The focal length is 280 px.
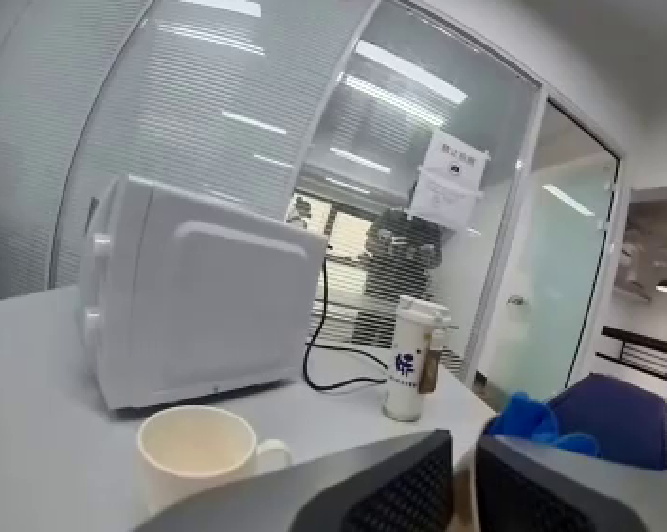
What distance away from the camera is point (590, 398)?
555 millimetres

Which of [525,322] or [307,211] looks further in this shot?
[525,322]

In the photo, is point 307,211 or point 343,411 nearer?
point 343,411

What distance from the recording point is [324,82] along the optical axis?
1202 millimetres

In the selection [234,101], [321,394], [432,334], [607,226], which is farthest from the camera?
[607,226]

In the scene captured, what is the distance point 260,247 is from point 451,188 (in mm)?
1145

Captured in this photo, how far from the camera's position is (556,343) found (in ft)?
4.99

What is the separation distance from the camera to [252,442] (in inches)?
7.62

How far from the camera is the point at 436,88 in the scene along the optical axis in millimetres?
1234

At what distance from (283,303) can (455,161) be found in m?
1.19

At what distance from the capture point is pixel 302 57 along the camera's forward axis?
46.77 inches

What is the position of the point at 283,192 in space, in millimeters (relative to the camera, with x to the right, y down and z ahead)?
(-210, -297, 1219)

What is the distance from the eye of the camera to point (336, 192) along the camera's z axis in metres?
1.25

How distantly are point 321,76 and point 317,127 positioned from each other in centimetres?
24.0

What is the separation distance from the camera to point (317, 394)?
46.5cm

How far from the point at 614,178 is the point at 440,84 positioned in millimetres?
1532

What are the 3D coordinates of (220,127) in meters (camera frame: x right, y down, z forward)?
(-0.485, -0.551, 1.185)

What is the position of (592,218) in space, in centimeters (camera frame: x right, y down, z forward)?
(177.0, -39.2, 144.9)

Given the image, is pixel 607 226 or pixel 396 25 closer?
pixel 396 25

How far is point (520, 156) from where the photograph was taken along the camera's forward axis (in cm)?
129.5

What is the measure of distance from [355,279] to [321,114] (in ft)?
2.38

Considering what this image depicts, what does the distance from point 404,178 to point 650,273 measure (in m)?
3.89

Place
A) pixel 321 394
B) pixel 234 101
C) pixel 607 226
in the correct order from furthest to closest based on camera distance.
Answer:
pixel 607 226 → pixel 234 101 → pixel 321 394
